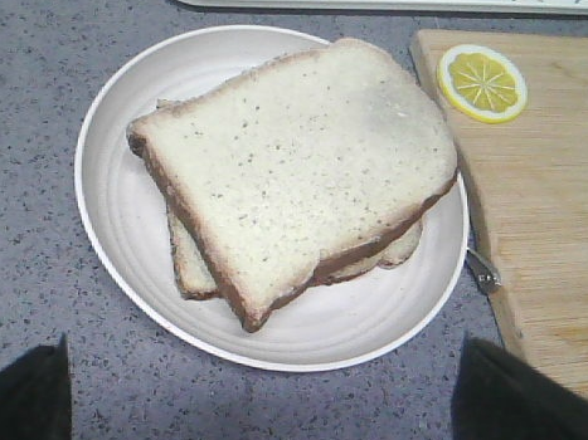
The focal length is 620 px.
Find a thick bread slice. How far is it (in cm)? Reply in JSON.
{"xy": [302, 165], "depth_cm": 28.4}
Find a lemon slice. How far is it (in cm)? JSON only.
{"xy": [481, 83], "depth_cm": 38.5}
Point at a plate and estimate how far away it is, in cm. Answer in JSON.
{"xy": [348, 323], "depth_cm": 30.0}
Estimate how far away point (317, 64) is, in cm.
30.7
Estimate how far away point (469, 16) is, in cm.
43.7
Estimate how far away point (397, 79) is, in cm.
31.1
